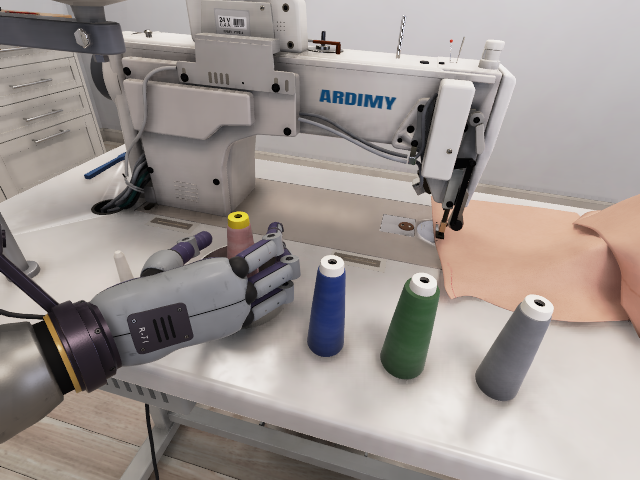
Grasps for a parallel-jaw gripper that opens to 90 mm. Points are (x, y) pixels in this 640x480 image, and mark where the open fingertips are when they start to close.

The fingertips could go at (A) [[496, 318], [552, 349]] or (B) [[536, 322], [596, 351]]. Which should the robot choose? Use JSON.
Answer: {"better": "A", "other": "finger_hits_object"}

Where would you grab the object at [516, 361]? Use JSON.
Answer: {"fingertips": [[494, 317], [556, 349]]}

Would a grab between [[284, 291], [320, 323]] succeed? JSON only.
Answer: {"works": false, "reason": "misses"}

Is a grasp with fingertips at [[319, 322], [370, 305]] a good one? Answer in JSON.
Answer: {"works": false, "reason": "misses"}

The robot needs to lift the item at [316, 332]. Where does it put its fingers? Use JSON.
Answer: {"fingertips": [[300, 302], [356, 278]]}

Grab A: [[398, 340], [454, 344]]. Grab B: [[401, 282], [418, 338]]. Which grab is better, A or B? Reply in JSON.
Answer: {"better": "B", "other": "misses"}

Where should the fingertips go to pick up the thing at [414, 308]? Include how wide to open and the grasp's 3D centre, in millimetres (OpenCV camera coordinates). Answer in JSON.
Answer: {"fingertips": [[382, 302], [451, 312]], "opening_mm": 60, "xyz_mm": [86, 60, 317]}

